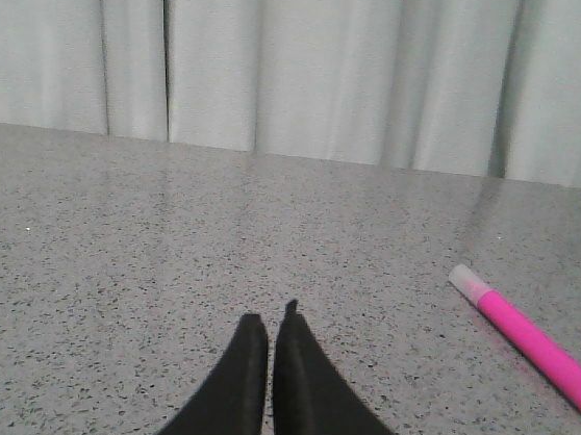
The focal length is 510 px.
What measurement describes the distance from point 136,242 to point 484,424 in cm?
24.8

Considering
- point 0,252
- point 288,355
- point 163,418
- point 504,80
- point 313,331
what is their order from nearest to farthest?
point 288,355, point 163,418, point 313,331, point 0,252, point 504,80

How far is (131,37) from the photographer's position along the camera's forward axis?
563 millimetres

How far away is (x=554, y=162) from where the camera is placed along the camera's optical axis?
25.24 inches

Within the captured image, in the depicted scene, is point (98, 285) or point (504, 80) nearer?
point (98, 285)

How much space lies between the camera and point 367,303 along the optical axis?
330 millimetres

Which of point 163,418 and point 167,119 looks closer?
point 163,418

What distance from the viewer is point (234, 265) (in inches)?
13.98

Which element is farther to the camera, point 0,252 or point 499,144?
point 499,144

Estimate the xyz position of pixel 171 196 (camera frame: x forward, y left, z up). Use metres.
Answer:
(0.462, 0.108, 0.019)

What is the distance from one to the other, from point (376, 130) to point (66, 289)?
42.0 centimetres

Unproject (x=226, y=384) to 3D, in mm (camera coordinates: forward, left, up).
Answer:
(83, 10, -27)

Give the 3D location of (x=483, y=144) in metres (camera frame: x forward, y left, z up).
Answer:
(0.636, -0.236, 0.090)

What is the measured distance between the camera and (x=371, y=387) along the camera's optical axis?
257 mm

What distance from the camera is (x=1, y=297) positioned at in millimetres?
290

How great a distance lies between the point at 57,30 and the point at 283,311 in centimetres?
43.6

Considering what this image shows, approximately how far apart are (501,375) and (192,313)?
0.171 m

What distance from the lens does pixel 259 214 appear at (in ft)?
1.461

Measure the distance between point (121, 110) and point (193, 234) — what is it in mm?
282

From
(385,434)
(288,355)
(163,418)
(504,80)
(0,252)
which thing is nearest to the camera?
(385,434)

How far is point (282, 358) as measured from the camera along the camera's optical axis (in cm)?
9.8

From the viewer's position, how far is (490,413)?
0.823ft

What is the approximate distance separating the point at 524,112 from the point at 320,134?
0.244m
